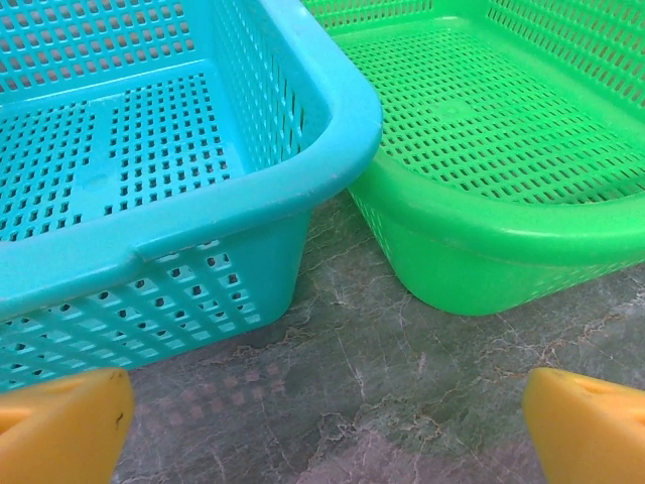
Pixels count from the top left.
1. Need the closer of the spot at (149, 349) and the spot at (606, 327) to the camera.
The spot at (149, 349).
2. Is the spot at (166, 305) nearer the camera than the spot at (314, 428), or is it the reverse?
The spot at (166, 305).
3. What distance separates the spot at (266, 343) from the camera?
~7.0 inches.
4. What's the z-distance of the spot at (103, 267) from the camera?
~2.8 inches.
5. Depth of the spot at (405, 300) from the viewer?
~7.4 inches.
